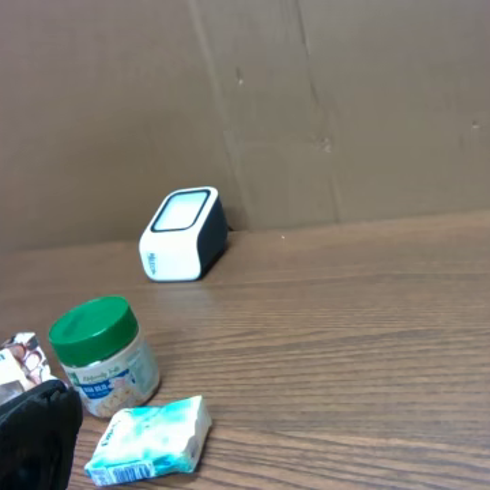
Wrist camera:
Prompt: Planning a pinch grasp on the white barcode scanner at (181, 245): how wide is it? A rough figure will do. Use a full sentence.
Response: The white barcode scanner at (181, 245) has a width of 12 centimeters.

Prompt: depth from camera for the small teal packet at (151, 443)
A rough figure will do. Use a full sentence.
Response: The small teal packet at (151, 443) has a depth from the camera of 30 centimeters.

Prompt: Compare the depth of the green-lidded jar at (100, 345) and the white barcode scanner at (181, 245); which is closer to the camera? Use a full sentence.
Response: Comparing the green-lidded jar at (100, 345) with the white barcode scanner at (181, 245), the nearer to the camera is the green-lidded jar.

